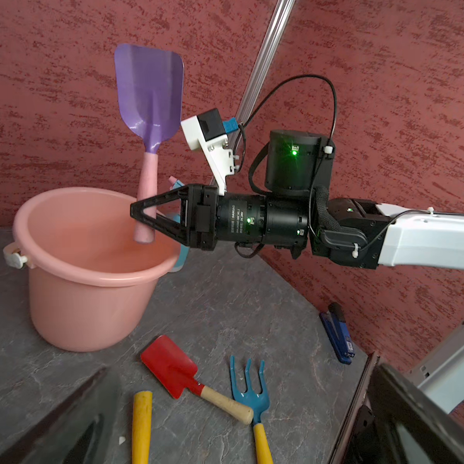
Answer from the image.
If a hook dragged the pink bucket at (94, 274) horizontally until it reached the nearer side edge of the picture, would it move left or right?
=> Left
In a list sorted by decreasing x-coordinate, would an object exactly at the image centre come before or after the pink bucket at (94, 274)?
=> Before
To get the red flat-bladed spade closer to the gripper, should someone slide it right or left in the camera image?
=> Right
